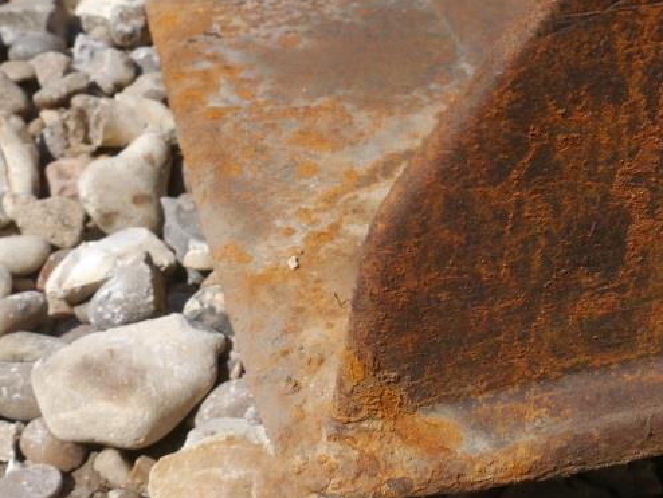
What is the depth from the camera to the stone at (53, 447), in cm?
57.2
